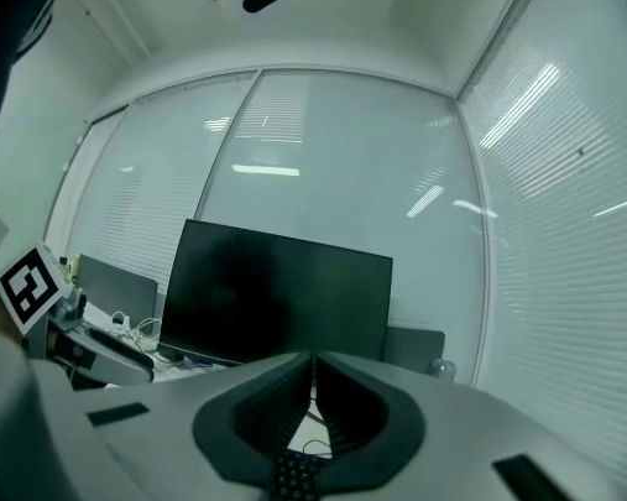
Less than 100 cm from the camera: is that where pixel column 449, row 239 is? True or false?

True

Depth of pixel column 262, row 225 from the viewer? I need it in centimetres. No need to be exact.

Around 71 cm.

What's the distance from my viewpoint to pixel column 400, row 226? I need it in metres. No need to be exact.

0.69 m from the camera.

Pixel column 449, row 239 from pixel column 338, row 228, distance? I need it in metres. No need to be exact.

Looks like 0.46 m.

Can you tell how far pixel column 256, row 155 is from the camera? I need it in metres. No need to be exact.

Maybe 0.78 m.

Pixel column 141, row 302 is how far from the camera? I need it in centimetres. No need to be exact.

Approximately 61 cm.

